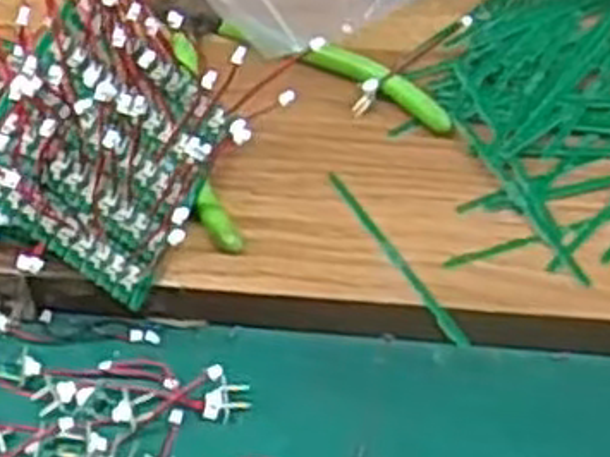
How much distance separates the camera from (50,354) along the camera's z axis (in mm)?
432

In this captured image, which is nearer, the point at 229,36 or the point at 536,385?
the point at 536,385

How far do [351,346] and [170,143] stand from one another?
0.331ft

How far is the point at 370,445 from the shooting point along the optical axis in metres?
0.414

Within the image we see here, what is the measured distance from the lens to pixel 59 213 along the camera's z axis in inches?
15.53

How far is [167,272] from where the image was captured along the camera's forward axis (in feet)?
1.401

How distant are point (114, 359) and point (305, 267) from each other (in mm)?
79

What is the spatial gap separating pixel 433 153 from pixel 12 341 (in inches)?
6.96

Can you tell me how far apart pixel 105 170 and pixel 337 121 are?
0.105 m

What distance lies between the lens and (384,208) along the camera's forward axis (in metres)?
0.441

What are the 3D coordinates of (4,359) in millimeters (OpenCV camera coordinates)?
(-112, 49, 430)

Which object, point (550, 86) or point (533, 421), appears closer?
point (533, 421)

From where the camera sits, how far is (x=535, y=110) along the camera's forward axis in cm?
45.8

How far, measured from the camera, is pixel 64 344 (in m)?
0.436

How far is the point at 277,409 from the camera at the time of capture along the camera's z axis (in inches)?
16.60

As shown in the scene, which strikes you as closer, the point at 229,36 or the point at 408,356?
the point at 408,356

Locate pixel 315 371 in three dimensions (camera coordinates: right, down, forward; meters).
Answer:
(0.004, 0.053, 0.431)

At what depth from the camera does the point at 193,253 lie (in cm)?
42.8

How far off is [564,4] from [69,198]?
229mm

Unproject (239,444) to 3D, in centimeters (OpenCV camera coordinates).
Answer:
(-2.3, 7.6, 41.4)
